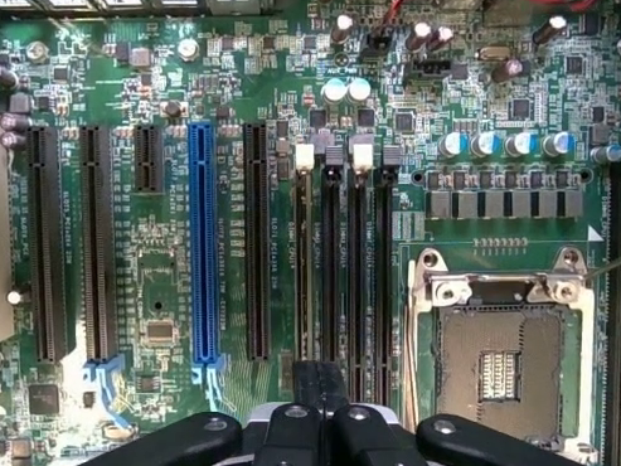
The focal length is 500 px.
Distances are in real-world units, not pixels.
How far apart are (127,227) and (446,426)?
136 millimetres

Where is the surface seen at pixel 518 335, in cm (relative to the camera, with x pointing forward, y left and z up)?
(20.0, -8.2, -4.1)

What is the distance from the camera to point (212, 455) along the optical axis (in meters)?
0.095

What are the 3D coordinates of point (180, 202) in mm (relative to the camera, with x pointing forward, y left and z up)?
(189, 50, 12)

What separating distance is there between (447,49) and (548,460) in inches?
5.96

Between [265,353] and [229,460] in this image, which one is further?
[265,353]

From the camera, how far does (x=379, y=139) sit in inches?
7.62

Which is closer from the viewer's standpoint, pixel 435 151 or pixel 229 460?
pixel 229 460

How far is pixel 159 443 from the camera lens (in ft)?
0.305

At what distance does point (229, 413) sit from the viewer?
19.4cm

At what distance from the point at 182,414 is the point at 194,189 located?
3.52 inches

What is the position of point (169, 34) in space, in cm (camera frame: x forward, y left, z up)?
(18.5, 5.4, 7.6)

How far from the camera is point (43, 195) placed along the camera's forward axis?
0.176m

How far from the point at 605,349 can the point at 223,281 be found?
15.5cm

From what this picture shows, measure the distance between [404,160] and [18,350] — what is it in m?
0.169

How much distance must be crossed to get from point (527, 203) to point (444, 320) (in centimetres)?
5.5

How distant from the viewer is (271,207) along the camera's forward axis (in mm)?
191

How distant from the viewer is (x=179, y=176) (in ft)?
0.617

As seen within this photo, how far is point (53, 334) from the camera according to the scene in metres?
0.179

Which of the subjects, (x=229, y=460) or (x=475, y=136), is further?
(x=475, y=136)

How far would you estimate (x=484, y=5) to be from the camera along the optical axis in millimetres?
188
